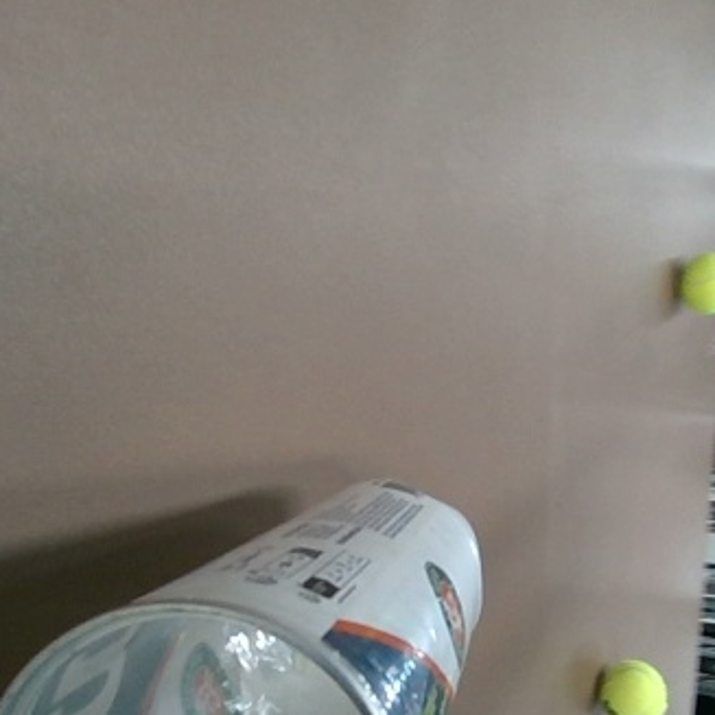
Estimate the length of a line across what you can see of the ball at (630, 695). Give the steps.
Actual size ≈ 6.4 cm
Opposite edges: (600, 695), (665, 695)
Size in pixels = 665 − 600 = 65 px
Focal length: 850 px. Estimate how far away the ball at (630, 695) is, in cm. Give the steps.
Depth = focal length × actual size ÷ size in pixels = 850 × 6.4 ÷ 65 = 83.7 cm
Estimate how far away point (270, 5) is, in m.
0.30
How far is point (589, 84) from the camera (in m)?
0.61
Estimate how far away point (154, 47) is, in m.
0.25
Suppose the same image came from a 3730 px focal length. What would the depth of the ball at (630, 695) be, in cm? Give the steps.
Depth = focal length × actual size ÷ size in pixels = 3730 × 6.4 ÷ 65 = 367.3 cm
